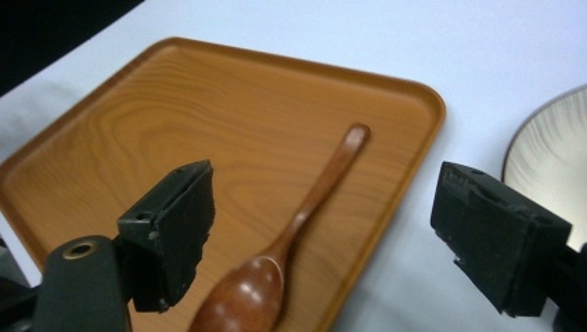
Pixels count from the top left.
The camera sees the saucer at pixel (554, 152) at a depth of 17.0cm.
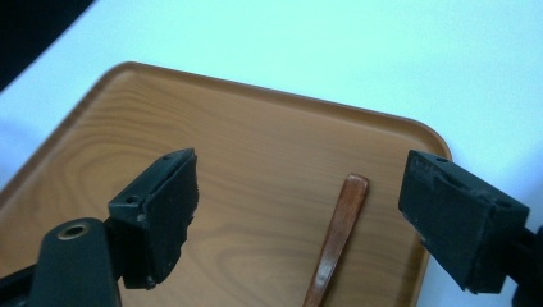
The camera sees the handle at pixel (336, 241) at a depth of 18.1cm.
